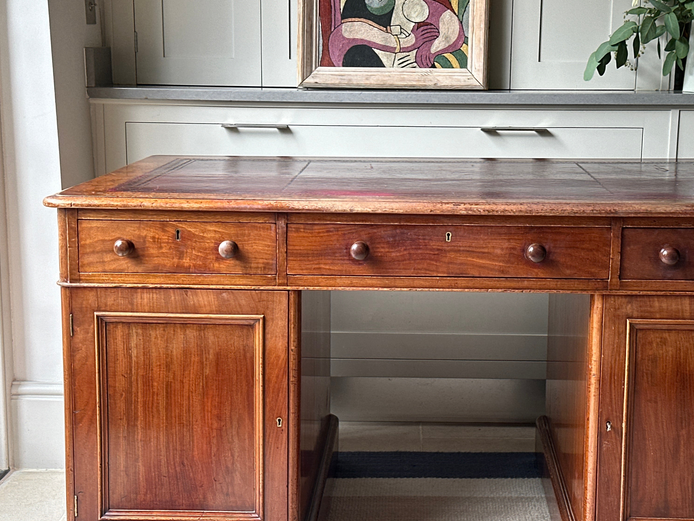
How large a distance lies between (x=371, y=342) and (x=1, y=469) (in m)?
1.13

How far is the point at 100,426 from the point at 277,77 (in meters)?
1.56

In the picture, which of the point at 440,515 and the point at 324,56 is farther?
the point at 324,56

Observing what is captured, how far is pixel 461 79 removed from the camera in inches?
114

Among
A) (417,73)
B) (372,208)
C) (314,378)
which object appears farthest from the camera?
(417,73)

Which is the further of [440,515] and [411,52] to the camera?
[411,52]

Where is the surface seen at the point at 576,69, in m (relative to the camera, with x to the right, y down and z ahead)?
(0.74, -0.62, 2.96)

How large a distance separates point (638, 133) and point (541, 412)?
3.07 ft

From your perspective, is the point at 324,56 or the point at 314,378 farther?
the point at 324,56

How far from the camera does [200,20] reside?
3020 millimetres

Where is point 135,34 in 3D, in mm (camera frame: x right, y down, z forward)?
(-681, -730, 3032)

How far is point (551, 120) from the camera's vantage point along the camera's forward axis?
9.02 ft

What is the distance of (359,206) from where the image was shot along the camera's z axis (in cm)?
170

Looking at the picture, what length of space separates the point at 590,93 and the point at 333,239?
54.2 inches

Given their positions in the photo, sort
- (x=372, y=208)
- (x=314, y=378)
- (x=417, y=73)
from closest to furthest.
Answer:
(x=372, y=208) < (x=314, y=378) < (x=417, y=73)

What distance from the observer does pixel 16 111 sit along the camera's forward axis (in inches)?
97.2

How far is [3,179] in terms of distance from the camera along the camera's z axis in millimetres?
2495

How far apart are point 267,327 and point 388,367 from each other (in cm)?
122

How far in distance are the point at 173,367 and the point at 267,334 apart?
0.19 meters

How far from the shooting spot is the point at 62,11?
259cm

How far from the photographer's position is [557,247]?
1.71m

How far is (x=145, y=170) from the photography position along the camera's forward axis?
7.04ft

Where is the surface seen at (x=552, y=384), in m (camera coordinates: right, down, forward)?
(0.53, 0.32, 2.36)
